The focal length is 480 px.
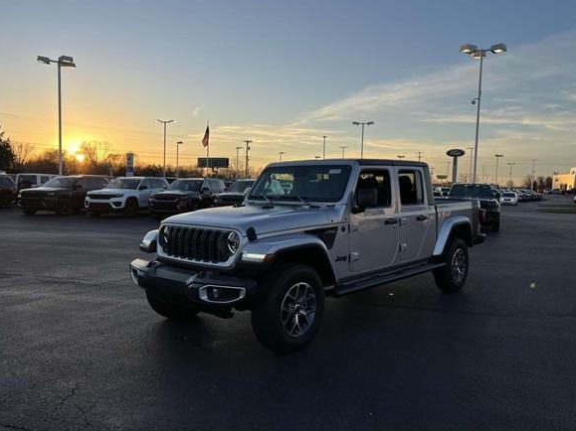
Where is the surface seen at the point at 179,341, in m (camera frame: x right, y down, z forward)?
(-1.16, 1.34, 5.16)

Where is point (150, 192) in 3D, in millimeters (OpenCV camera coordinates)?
(-6481, -1105, 22848)

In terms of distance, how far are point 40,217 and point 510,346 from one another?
2030 centimetres

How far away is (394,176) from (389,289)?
220 cm

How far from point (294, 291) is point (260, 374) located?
36.6 inches

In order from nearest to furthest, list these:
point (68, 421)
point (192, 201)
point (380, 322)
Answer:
point (68, 421)
point (380, 322)
point (192, 201)

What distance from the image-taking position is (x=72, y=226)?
56.8 ft

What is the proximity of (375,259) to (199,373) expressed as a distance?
8.78 ft

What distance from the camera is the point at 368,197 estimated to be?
549cm

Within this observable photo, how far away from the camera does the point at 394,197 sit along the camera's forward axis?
6362 millimetres

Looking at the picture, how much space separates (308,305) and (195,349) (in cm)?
124

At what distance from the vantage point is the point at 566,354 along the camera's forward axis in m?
4.83

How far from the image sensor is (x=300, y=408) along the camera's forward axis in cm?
365

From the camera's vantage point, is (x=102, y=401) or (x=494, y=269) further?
(x=494, y=269)

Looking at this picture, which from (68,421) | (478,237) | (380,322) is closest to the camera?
(68,421)

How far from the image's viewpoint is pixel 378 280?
5855 millimetres

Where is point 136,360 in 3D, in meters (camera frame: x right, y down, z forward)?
(-1.44, 1.39, 4.61)

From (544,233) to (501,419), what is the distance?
16.8m

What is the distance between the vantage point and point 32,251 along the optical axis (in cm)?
1138

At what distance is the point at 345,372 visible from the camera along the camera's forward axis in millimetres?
4339

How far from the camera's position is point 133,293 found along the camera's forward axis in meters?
7.29

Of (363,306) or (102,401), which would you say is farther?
(363,306)

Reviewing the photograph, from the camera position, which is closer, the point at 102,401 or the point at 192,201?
the point at 102,401
